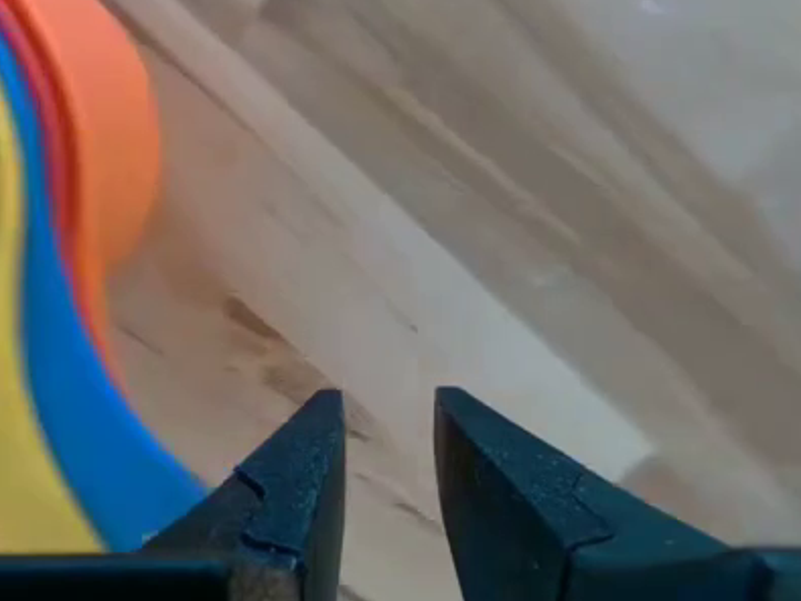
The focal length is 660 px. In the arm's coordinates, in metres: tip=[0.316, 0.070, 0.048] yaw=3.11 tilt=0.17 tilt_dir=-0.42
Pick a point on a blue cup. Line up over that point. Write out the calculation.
Blue cup: pixel (67, 321)
Going straight down, the gripper lands at: (413, 311)
Error right in the image ~ -0.052 m
Error up in the image ~ 0.017 m
Image right, in the arm's axes = (cos(yaw), sin(yaw)) = (cos(3.11), sin(3.11)) = (-1.000, 0.032)
Image up, in the arm's axes = (-sin(yaw), cos(yaw)) = (-0.032, -1.000)
Move = error right * image right + error up * image up = -0.052 * (-1.000, 0.032) + 0.017 * (-0.032, -1.000) = (0.051, -0.019) m
Target = tip + move = (0.316, 0.070) + (0.051, -0.019) = (0.367, 0.051) m
Length of the move = sqrt(0.051**2 + (-0.019)**2) = 0.054 m
Lined up before the move (within 0.02 m)? 0.054 >= 0.02, so no
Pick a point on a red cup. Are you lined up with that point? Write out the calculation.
Red cup: pixel (47, 57)
Going straight down, the gripper lands at: (413, 311)
Error right in the image ~ -0.056 m
Error up in the image ~ 0.056 m
Image right, in the arm's axes = (cos(yaw), sin(yaw)) = (cos(3.11), sin(3.11)) = (-1.000, 0.032)
Image up, in the arm's axes = (-sin(yaw), cos(yaw)) = (-0.032, -1.000)
Move = error right * image right + error up * image up = -0.056 * (-1.000, 0.032) + 0.056 * (-0.032, -1.000) = (0.054, -0.058) m
Target = tip + move = (0.316, 0.070) + (0.054, -0.058) = (0.370, 0.012) m
Length of the move = sqrt(0.054**2 + (-0.058)**2) = 0.079 m
Lined up (within 0.02 m)? 0.079 >= 0.02, so no
